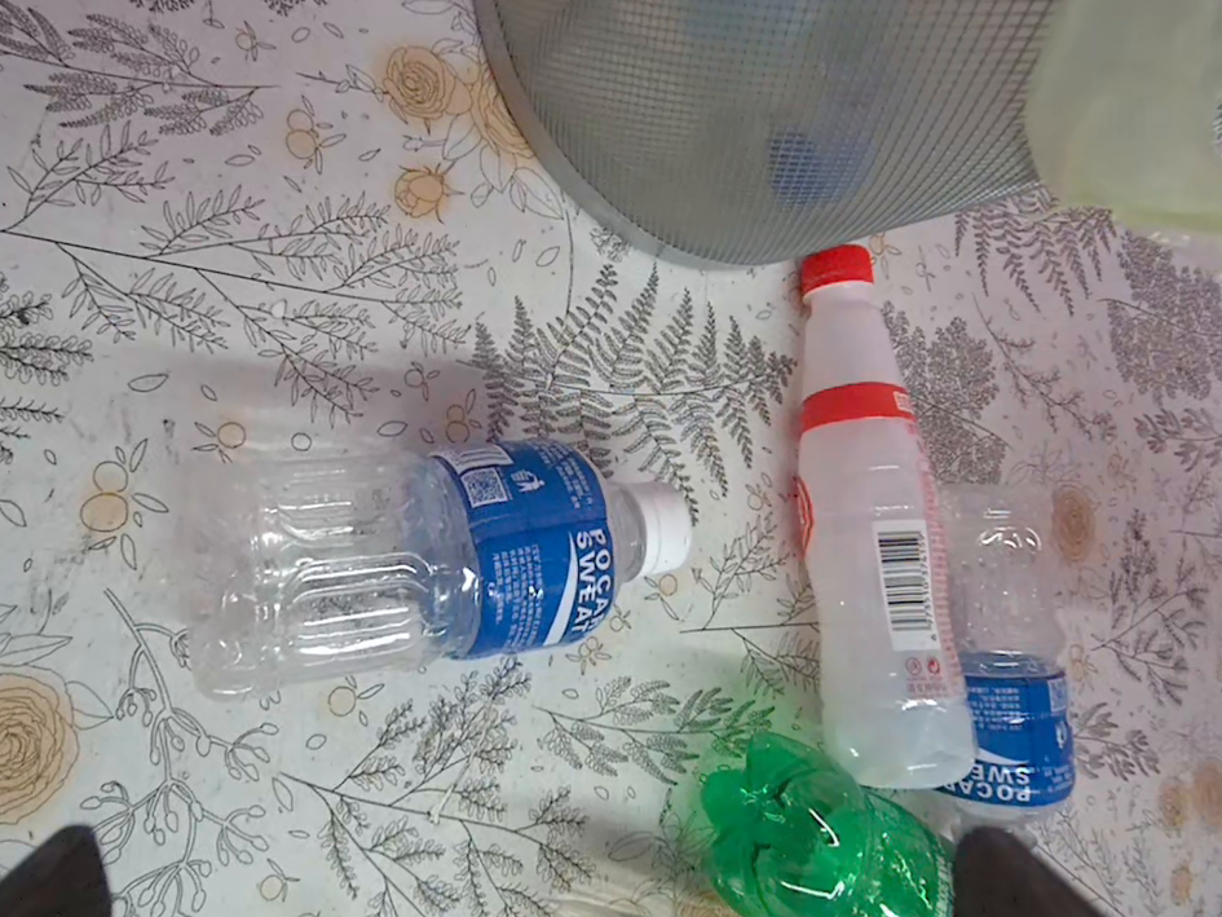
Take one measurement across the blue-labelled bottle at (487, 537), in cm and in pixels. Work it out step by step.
Actual span ≈ 17.1 cm
Opposite edges: (167, 588), (686, 506)
Span in the image = √((686 − 167)² + (588 − 506)²) = 525 px
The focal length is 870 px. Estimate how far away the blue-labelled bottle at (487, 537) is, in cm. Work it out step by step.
Distance from the camera = focal length × actual span / span in the image = 870 × 17.1 / 525 = 28.3 cm
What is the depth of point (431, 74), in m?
0.33
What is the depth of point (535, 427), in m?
0.33
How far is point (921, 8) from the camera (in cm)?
20.1
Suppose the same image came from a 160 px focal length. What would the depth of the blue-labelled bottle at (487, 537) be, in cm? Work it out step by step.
Distance from the camera = focal length × actual span / span in the image = 160 × 17.1 / 525 = 5.2 cm
